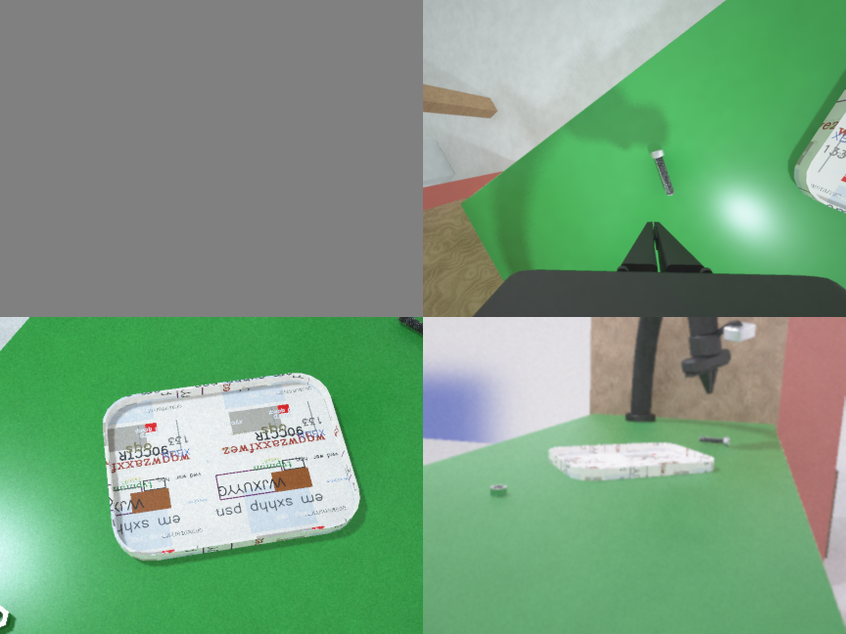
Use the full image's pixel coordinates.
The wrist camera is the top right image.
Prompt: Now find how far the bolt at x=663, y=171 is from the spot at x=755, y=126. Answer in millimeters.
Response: 123 millimeters or so.

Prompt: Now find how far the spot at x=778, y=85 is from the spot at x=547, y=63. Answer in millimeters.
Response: 1511 millimeters or so.

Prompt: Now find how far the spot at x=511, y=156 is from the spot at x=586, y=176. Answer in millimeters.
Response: 1623 millimeters or so.

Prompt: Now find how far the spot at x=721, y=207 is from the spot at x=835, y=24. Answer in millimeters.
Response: 225 millimeters or so.

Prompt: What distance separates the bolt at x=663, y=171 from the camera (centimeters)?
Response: That's 20.4 centimeters.

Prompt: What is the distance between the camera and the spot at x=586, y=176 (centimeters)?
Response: Around 25.2 centimeters.

